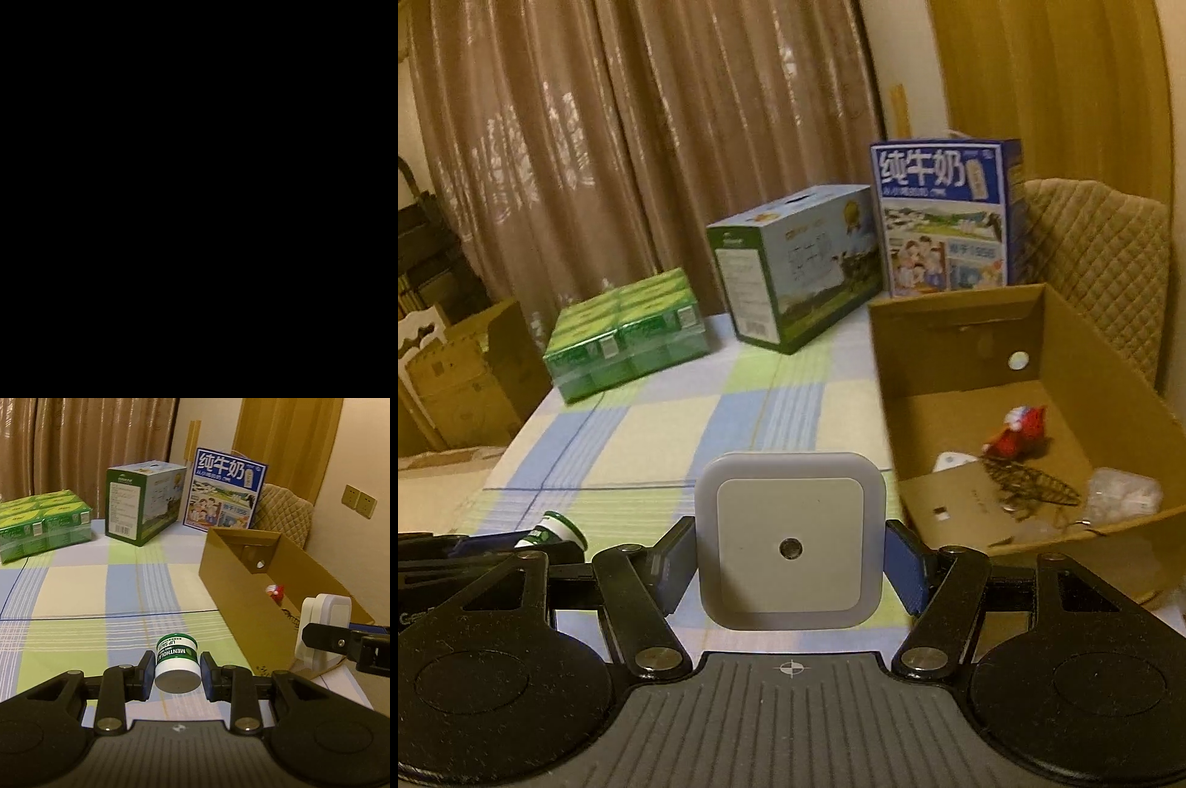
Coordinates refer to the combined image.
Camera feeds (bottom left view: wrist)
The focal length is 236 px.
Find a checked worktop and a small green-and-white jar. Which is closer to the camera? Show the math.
Checked worktop: at (58, 600), depth ≈ 42.2 cm
Small green-and-white jar: at (177, 665), depth ≈ 13.5 cm
Comparison: 13.5 < 42.2
Closer to the camera: small green-and-white jar
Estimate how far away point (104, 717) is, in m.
0.063
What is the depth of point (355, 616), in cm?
35.5
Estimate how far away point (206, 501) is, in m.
0.712
